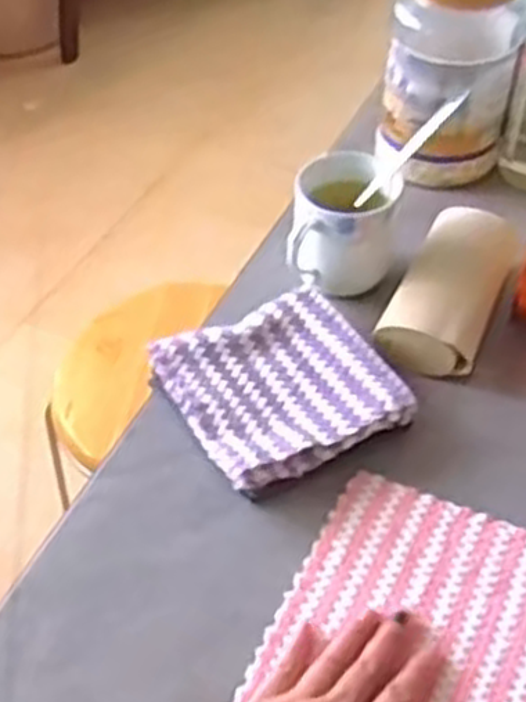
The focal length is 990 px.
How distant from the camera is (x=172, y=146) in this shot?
6.431ft

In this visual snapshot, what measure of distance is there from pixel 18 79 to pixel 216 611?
5.735 ft

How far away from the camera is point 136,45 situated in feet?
7.344

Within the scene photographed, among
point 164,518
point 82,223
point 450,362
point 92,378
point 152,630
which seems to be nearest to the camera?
point 152,630

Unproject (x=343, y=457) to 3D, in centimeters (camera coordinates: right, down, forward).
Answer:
(5.6, 7.5, 69.5)

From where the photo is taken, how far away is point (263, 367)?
713 millimetres

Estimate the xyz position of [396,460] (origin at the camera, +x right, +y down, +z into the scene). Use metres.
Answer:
(0.095, 0.079, 0.718)

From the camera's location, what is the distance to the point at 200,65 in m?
2.163

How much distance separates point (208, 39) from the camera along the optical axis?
7.354 feet

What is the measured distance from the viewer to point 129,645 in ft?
1.927

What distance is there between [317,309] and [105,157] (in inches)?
50.23

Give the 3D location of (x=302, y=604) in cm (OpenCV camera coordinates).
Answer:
(2.5, 15.8, 61.1)

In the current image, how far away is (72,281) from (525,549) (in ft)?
3.788

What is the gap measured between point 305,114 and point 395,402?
54.85 inches

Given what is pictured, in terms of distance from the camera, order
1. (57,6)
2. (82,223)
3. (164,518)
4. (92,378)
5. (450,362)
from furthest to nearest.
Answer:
1. (57,6)
2. (82,223)
3. (92,378)
4. (450,362)
5. (164,518)

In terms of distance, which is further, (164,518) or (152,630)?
(164,518)

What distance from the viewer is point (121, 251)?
1730mm

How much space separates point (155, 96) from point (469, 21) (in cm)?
133.6

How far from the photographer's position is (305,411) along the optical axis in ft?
2.255

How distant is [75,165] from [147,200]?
0.183 metres

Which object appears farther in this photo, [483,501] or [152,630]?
[483,501]

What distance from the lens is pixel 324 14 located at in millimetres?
2246
